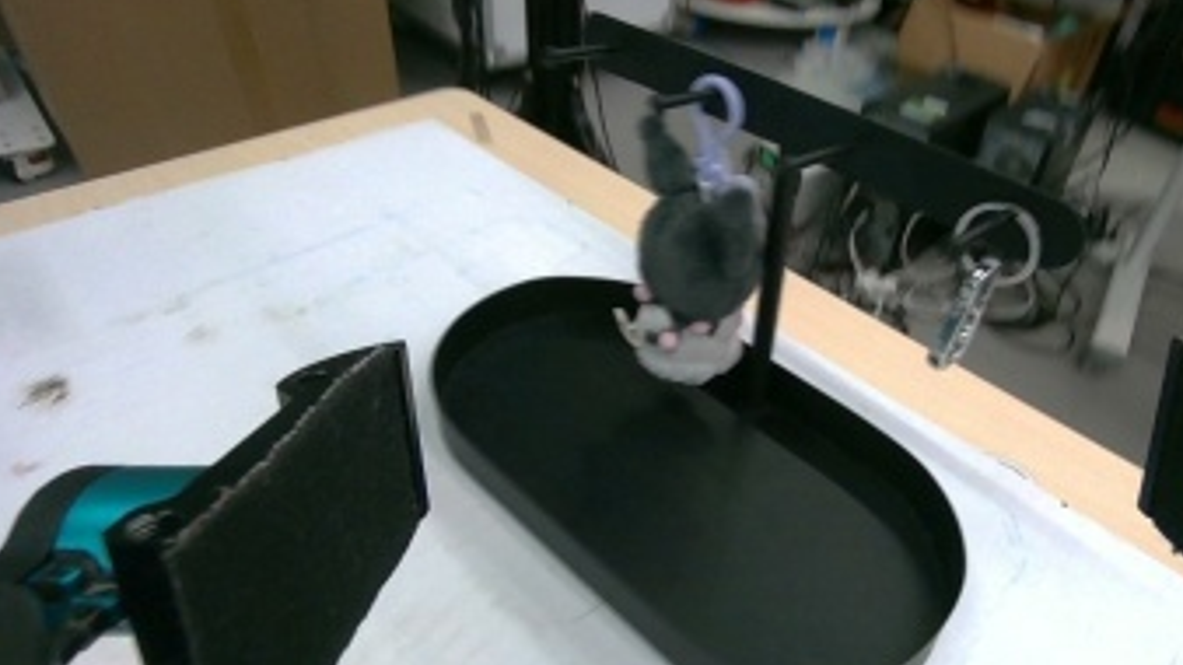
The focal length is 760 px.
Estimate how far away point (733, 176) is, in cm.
33.5
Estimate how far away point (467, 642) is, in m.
0.313
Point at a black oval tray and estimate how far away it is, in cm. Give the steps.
Location: (754, 523)
Opposite edges: (448, 329), (928, 650)
Size in pixels = √((928 - 448)² + (650 - 329)²) = 577 px
Actual size ≈ 29.3 cm
Depth = focal length · actual size / size in pixels = 760 · 29.3 / 577 = 38.6 cm
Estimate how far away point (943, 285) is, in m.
1.661
